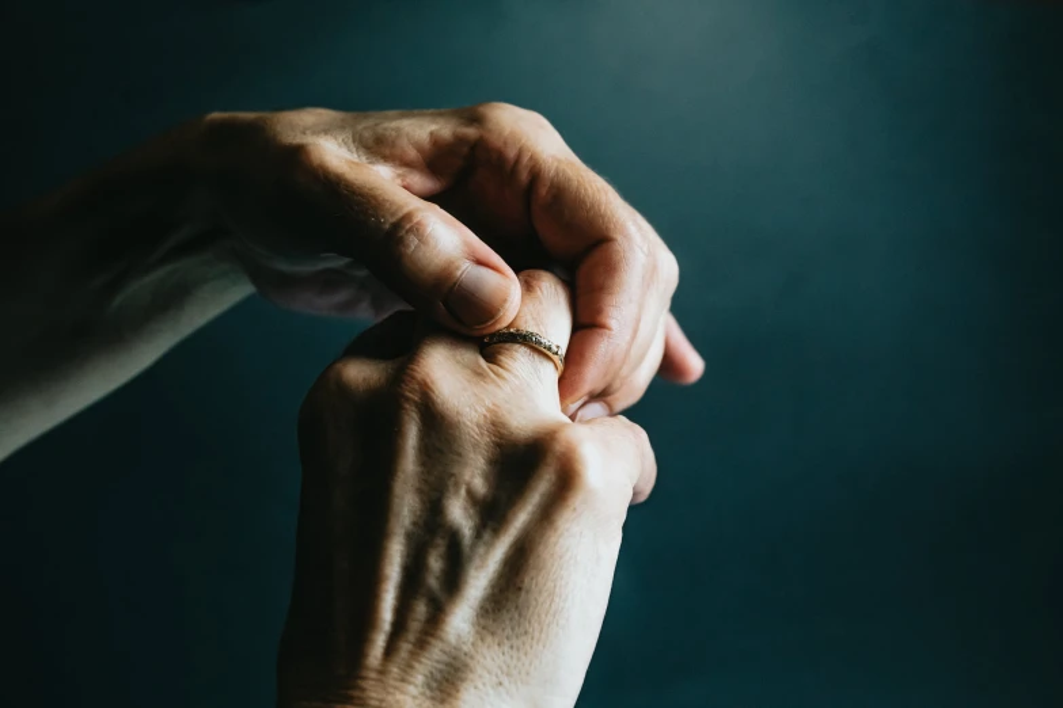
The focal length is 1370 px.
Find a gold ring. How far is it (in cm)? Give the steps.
Pixel: (526, 341)
Endpoints: (489, 334), (564, 354)
Apparent span = √((564 - 489)² + (354 - 334)²) = 78 px
Actual span ≈ 1.9 cm
Depth = focal length × actual span / apparent span = 1370 × 1.9 / 78 = 33.4 cm
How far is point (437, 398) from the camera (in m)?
0.309
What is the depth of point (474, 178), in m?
0.388
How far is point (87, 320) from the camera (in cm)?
44.5
